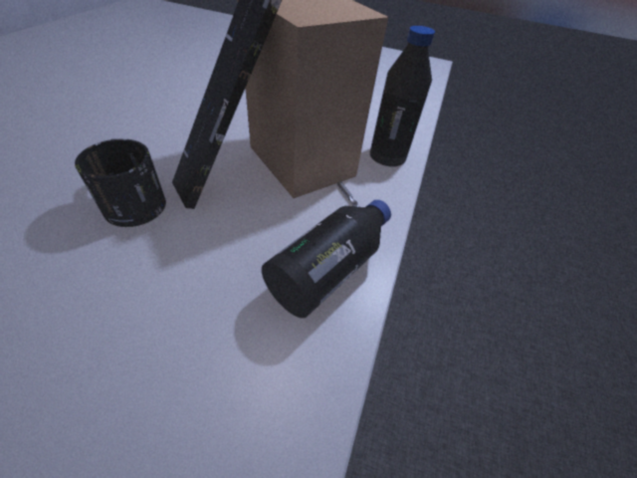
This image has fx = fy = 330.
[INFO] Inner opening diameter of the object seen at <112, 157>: 7cm
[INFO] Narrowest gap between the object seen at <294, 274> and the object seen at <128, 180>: 17cm
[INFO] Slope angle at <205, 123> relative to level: 59 deg
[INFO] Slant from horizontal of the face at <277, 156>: 90 deg
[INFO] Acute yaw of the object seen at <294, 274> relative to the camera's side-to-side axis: 48 deg
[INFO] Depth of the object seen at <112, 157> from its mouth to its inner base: 7cm
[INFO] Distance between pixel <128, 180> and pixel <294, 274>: 21cm
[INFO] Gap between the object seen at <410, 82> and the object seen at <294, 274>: 13cm
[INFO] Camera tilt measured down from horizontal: 48 deg
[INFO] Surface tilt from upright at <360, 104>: 0 deg
